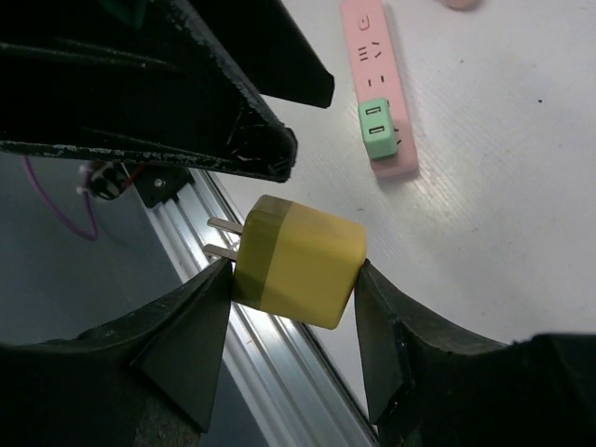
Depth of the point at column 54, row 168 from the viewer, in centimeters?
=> Around 54.2 cm.
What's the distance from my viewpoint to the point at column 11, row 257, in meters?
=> Around 0.534 m.
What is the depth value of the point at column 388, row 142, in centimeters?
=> Around 30.8 cm.
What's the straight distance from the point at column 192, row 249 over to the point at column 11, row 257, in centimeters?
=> Around 32.0 cm.
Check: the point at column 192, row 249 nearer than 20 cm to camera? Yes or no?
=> No.
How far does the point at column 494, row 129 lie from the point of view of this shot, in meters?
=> Around 0.341 m.
